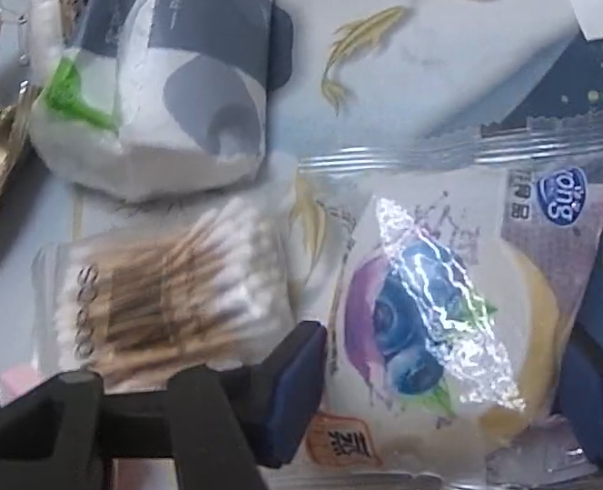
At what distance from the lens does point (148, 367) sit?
0.19m

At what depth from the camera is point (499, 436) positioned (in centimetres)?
11.9

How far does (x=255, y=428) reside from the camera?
96 millimetres

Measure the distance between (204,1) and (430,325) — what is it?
0.468 ft

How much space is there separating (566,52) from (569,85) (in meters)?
0.01

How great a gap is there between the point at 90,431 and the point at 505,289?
0.08 m

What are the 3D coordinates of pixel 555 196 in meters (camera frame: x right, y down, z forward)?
(0.050, -0.009, 0.128)

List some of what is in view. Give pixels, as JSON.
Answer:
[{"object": "clear-wrapped blueberry pastry", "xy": [448, 312]}]

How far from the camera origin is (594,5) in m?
0.22

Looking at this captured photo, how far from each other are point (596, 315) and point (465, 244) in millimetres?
76

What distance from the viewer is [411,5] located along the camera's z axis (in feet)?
0.79

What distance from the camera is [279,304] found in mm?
185

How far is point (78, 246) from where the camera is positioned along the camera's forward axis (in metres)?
0.21

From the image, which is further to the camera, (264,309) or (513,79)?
(513,79)

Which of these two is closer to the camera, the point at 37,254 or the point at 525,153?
the point at 525,153

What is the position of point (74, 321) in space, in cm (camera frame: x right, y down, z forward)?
(-7.0, 2.4, 19.9)

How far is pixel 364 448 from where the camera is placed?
5.10 inches

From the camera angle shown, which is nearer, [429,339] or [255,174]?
[429,339]
